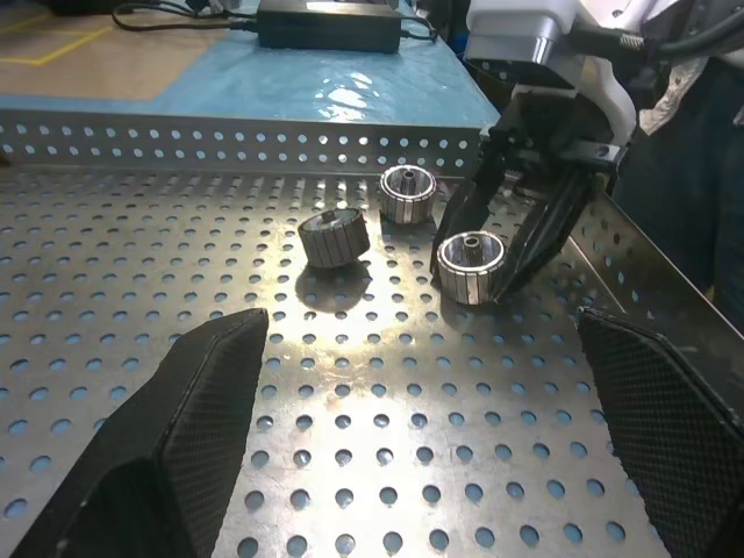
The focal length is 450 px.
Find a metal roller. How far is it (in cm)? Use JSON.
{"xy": [334, 237], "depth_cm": 24.1}
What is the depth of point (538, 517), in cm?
15.1
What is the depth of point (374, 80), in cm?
53.5
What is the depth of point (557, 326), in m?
0.227
